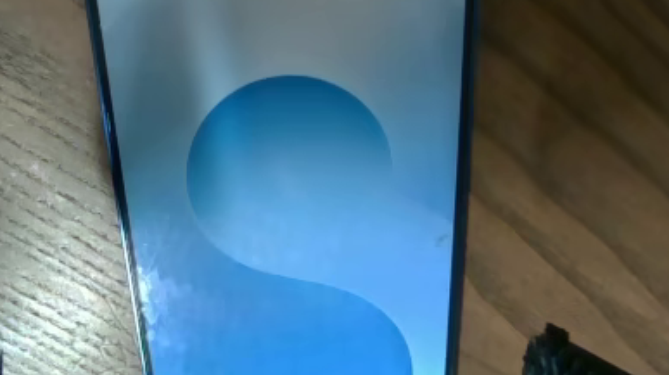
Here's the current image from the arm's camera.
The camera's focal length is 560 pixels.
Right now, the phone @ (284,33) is 6.3 centimeters from the gripper tips.
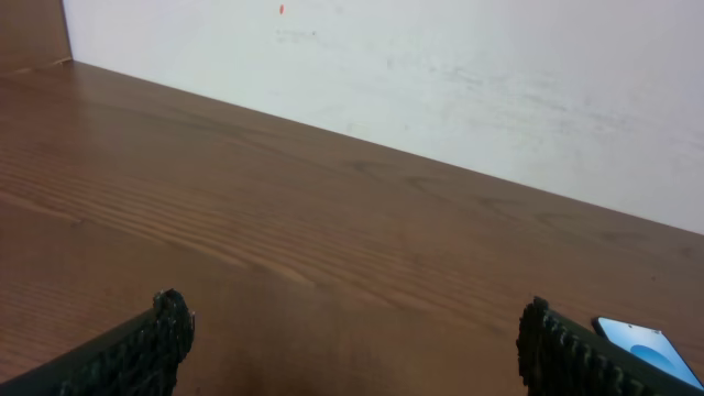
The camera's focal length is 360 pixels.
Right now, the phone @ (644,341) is 39.9 centimeters from the gripper tips.
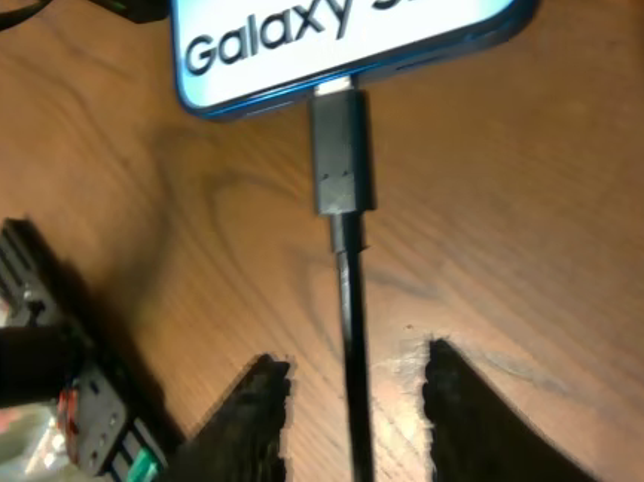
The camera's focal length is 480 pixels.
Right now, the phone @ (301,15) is 7.3 centimeters from the gripper tips.
